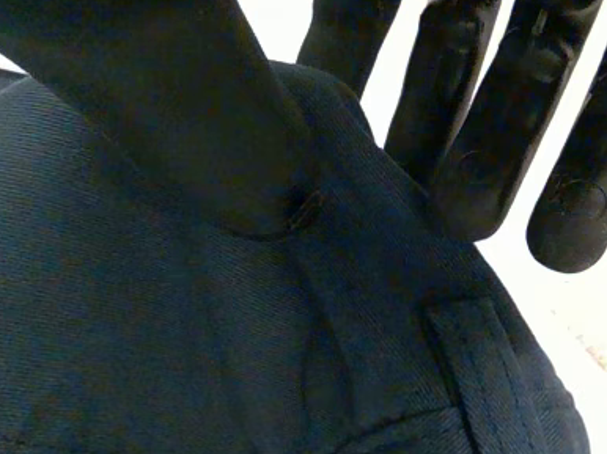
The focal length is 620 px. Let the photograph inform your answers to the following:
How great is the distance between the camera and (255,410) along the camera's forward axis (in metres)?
0.106

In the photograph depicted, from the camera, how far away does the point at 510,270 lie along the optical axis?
0.714m

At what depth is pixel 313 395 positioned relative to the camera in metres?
0.107

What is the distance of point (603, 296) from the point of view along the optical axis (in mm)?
642

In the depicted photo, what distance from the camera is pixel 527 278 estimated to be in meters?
0.710
